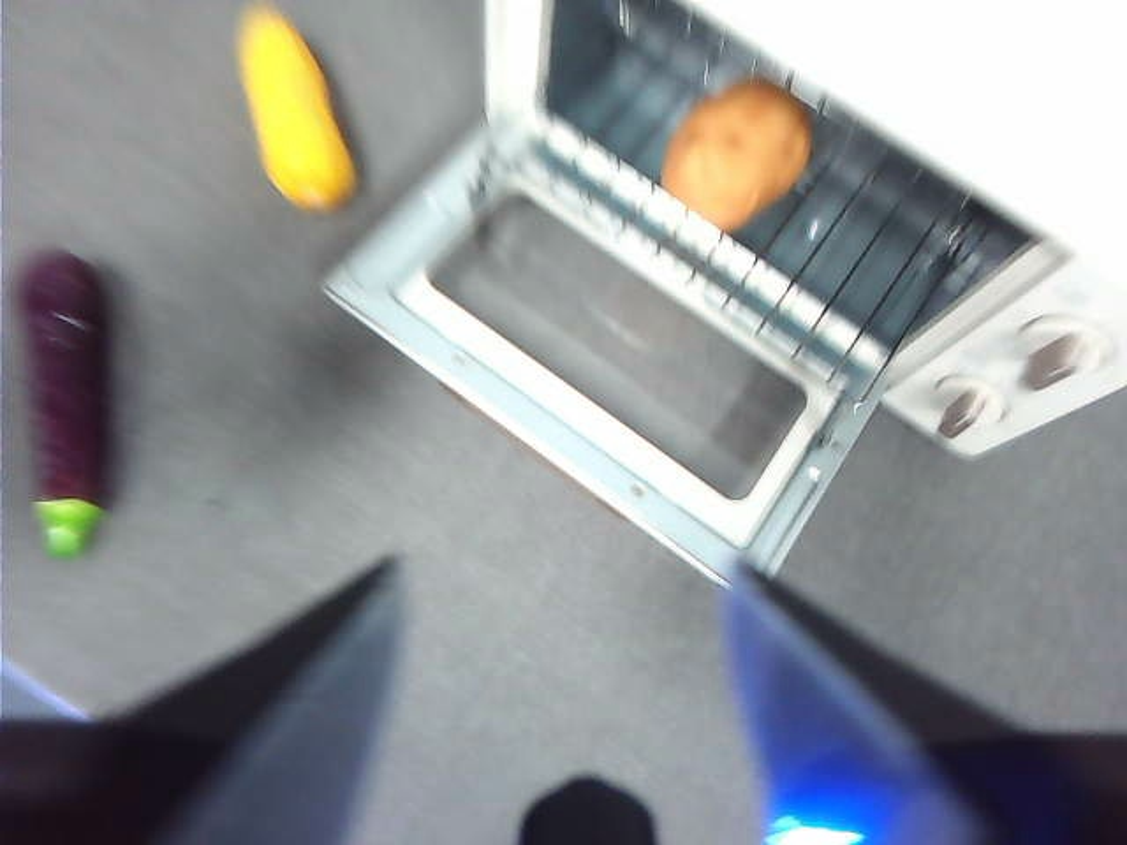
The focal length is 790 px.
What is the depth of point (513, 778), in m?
0.421
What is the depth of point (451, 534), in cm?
45.8
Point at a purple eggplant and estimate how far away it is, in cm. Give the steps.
Location: (66, 396)
Edge pixels: (60, 253), (74, 555)
Span in the image = √((74 - 60)² + (555 - 253)²) = 302 px
Real span ≈ 16.7 cm
Distance = focal length × real span / span in the image = 790 × 16.7 / 302 = 43.7 cm
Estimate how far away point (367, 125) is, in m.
0.532
